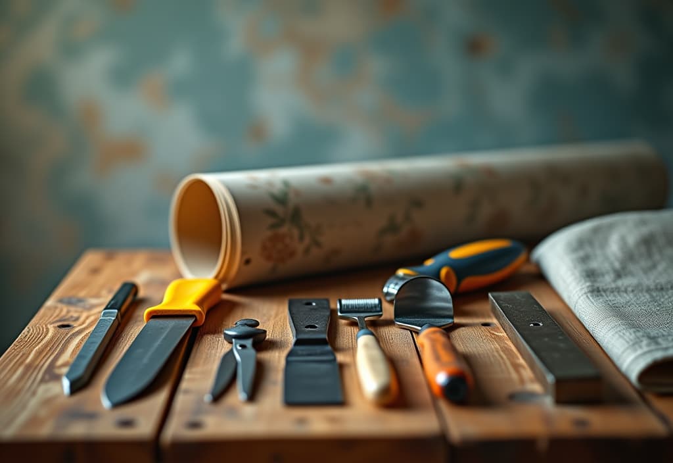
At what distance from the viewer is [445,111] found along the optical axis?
4.32 ft

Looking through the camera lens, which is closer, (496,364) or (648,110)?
(496,364)

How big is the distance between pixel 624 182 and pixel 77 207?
997mm

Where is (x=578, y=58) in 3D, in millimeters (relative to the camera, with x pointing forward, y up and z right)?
(1308, 337, 471)

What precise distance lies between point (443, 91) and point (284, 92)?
1.01 ft

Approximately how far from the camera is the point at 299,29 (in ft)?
4.12

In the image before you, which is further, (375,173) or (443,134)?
(443,134)

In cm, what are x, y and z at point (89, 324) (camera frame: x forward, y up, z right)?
(75, -10, -27)

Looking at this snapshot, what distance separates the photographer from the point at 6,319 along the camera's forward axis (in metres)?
1.35

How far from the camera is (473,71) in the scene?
1.30 m

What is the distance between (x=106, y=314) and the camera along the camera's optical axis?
0.74 meters

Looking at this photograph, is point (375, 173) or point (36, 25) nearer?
point (375, 173)

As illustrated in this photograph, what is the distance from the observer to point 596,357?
0.65m

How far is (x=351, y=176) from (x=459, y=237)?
0.20 m

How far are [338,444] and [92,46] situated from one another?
0.98m

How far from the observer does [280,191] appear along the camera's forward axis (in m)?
0.89

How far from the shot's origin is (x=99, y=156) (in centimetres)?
128

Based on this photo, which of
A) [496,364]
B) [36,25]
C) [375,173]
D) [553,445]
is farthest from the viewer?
[36,25]

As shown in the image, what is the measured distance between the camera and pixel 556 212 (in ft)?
3.52

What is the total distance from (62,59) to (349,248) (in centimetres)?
69

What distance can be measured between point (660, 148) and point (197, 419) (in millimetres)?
1170

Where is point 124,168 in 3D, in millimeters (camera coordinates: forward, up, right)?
(1288, 122, -407)

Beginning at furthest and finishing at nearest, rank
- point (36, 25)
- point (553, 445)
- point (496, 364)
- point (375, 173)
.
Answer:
point (36, 25) > point (375, 173) > point (496, 364) > point (553, 445)
